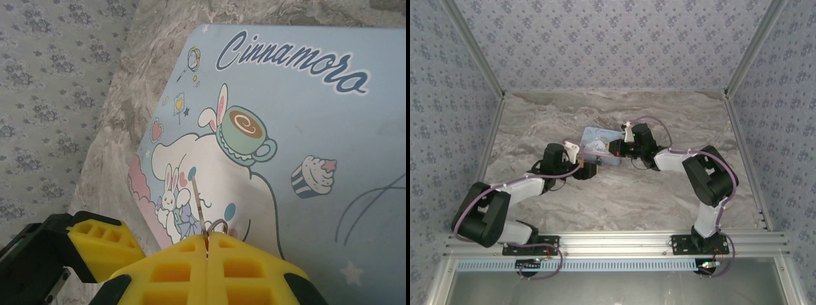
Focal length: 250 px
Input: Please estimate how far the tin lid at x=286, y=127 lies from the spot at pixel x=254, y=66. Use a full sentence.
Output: The tin lid at x=286, y=127 and the spot at pixel x=254, y=66 sit about 0.047m from each other.
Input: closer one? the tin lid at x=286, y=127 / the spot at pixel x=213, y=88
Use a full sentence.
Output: Looking at the tin lid at x=286, y=127 and the spot at pixel x=213, y=88, the camera sits closer to the tin lid at x=286, y=127.
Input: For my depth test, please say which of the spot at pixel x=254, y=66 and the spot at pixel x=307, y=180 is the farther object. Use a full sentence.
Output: Of the spot at pixel x=254, y=66 and the spot at pixel x=307, y=180, the one with the larger depth is the spot at pixel x=254, y=66.
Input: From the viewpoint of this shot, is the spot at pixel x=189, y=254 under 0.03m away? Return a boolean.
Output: false
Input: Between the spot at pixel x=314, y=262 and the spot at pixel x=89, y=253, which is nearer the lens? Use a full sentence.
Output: In the depth comparison of the spot at pixel x=89, y=253 and the spot at pixel x=314, y=262, the closer one is the spot at pixel x=314, y=262.
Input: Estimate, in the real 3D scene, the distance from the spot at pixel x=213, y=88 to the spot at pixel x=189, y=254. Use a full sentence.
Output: The vector from the spot at pixel x=213, y=88 to the spot at pixel x=189, y=254 has a length of 0.116m.
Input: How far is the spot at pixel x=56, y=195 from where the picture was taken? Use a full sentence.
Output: The z-distance from the camera to the spot at pixel x=56, y=195 is 0.554m.
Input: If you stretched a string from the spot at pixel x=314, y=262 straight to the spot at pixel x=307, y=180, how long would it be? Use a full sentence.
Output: From the spot at pixel x=314, y=262 to the spot at pixel x=307, y=180 it is 0.032m.
